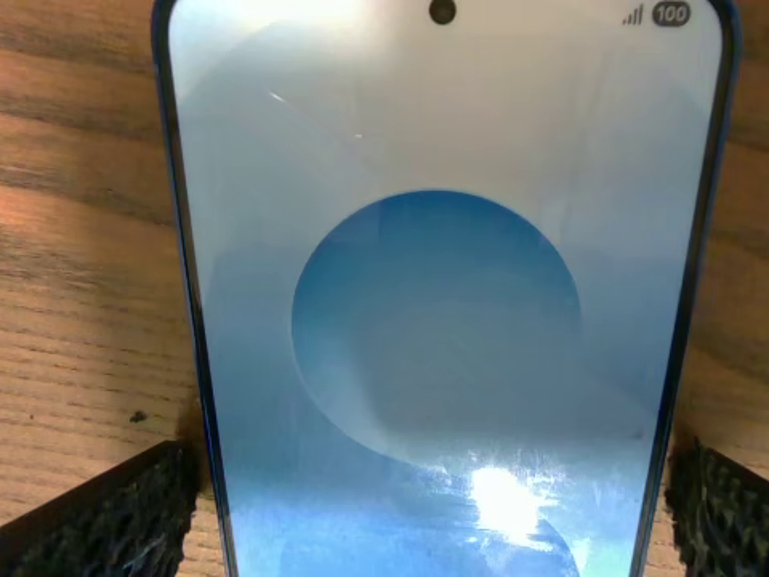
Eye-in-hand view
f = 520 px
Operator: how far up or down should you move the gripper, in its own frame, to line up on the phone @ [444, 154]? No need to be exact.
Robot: up 6 centimeters
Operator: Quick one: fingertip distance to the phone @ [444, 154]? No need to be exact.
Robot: approx. 6 centimeters
